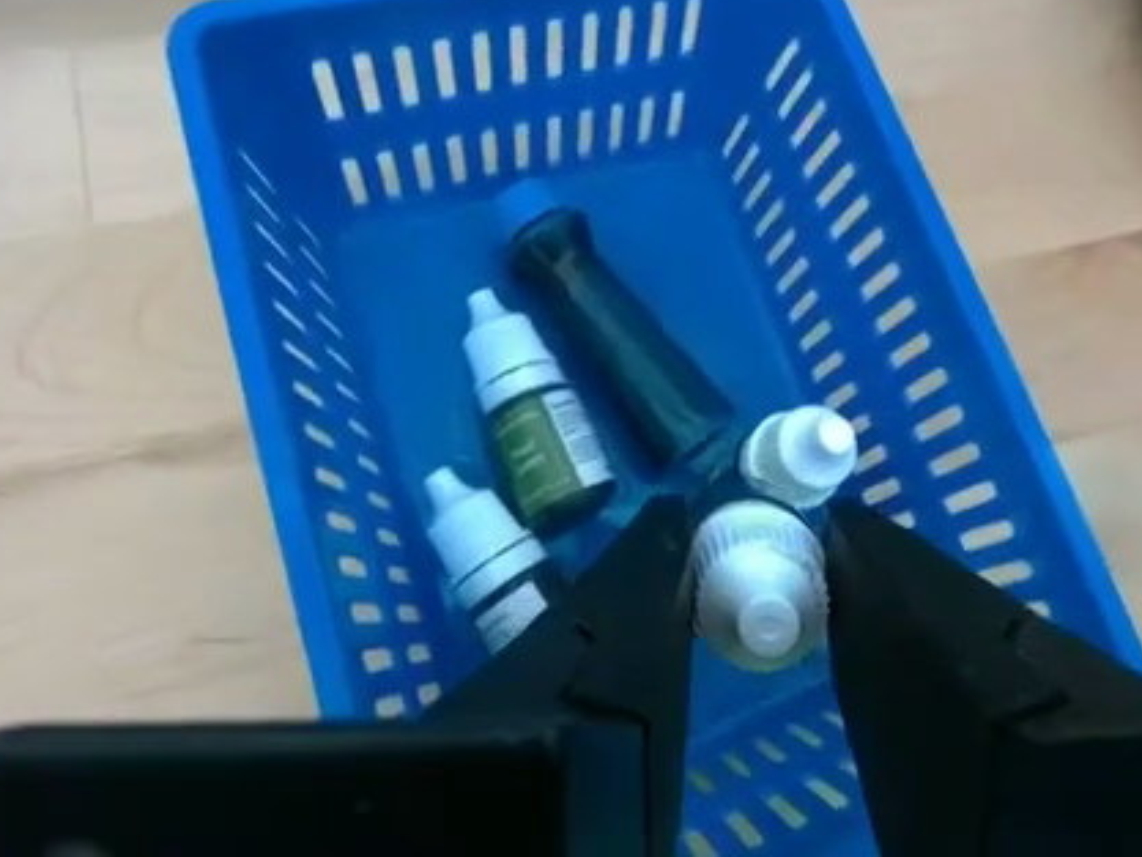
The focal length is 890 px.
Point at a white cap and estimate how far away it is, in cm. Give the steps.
Pixel: (757, 546)
Endpoints: (759, 502), (759, 669)
Apparent size = 669 - 502 = 167 px
Actual size ≈ 1.9 cm
Depth = focal length * actual size / apparent size = 890 * 1.9 / 167 = 10.1 cm
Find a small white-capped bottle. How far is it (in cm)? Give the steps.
Pixel: (801, 447)
Endpoints: (764, 418), (833, 488)
Apparent size = sqrt((833 - 764)^2 + (488 - 418)^2) = 98 px
Actual size ≈ 1.7 cm
Depth = focal length * actual size / apparent size = 890 * 1.7 / 98 = 15.4 cm
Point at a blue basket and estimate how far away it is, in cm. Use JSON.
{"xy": [642, 67], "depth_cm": 18.3}
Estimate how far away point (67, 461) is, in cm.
17.0
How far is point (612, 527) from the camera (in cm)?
17.9
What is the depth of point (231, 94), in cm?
14.6
